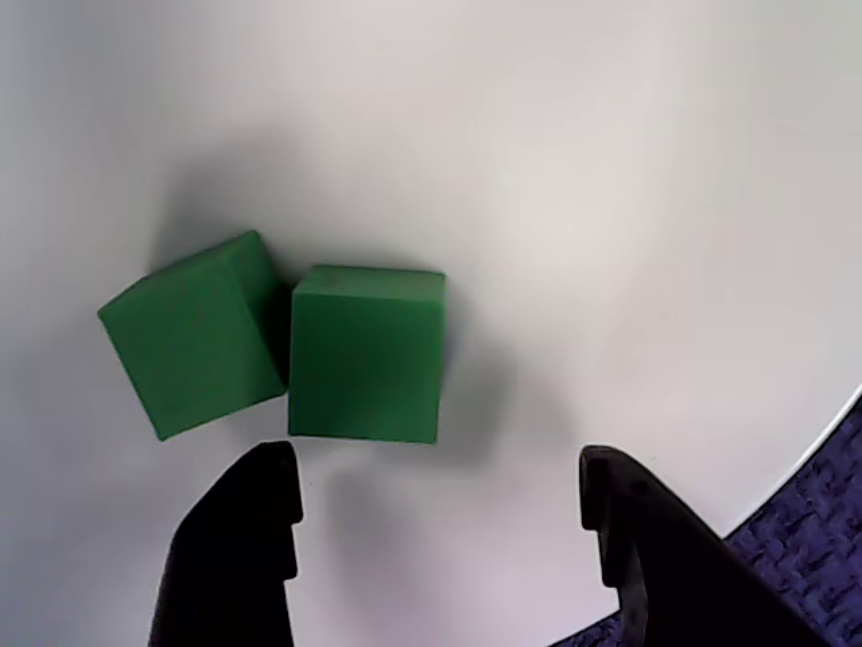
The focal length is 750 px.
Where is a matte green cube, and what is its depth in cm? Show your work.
Location: (367, 347)
Edges: (291, 349), (442, 358)
Size in pixels = √((442 − 291)² + (358 − 349)²) = 151 px
Physical size ≈ 2.1 cm
Depth = focal length × physical size / size in pixels = 750 × 2.1 / 151 = 10.4 cm
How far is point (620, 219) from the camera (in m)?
0.121
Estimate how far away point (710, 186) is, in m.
0.121
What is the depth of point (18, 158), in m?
0.107
